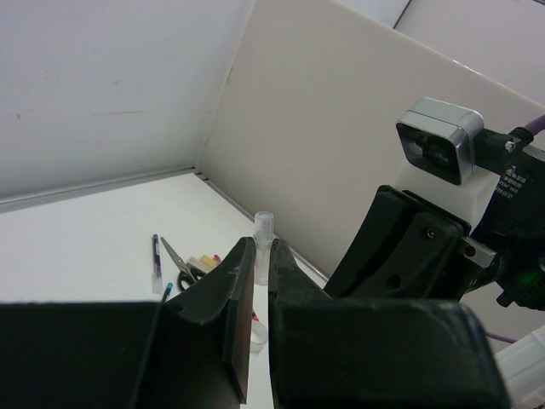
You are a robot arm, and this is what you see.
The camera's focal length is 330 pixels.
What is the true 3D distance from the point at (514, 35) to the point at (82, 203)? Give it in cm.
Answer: Somewhere around 137.6 cm.
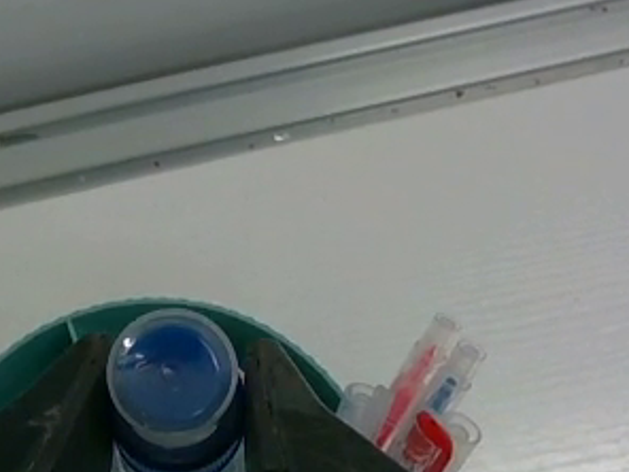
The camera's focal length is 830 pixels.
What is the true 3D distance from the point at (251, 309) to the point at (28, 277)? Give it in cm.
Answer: Somewhere around 10.1 cm.
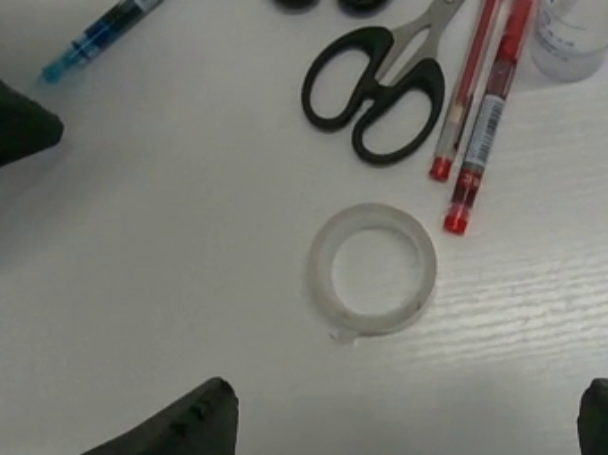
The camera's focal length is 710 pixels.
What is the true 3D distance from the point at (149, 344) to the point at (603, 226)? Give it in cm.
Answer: Somewhere around 19.3 cm.
